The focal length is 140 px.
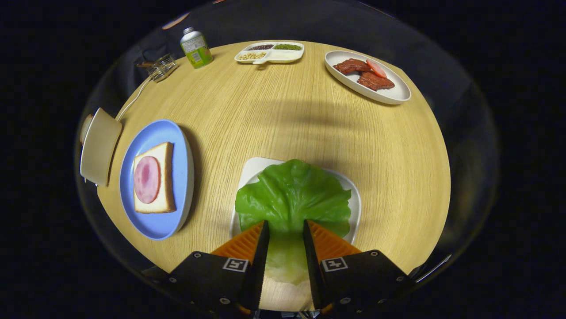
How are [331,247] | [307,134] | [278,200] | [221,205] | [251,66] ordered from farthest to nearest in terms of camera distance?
[251,66], [307,134], [221,205], [278,200], [331,247]

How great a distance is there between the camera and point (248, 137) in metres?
0.191

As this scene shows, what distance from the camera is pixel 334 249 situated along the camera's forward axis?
8.6cm

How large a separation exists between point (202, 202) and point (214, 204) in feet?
0.064

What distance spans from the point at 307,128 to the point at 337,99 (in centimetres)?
8.6

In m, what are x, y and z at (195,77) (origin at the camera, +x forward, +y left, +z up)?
(0.249, 0.234, 0.258)

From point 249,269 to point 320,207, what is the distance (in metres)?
0.101

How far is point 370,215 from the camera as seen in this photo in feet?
0.506

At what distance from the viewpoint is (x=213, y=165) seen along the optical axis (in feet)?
0.596

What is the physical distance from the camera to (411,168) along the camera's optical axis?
165mm

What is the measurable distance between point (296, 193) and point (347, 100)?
0.618 feet

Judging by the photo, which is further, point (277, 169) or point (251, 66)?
point (251, 66)

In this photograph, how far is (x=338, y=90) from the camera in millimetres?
209

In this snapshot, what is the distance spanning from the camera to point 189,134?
0.648 feet

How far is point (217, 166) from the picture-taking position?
0.594 ft

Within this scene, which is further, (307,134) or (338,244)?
(307,134)

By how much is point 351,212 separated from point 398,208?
81mm

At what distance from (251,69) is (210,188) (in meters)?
0.277

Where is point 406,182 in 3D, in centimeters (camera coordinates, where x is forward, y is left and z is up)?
(16.0, -17.9, -2.9)

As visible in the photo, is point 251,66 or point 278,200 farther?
point 251,66

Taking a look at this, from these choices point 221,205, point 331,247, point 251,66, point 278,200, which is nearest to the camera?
point 331,247

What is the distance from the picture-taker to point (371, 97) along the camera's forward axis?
0.188 meters

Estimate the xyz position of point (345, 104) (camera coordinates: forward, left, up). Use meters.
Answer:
(0.200, -0.094, 0.112)
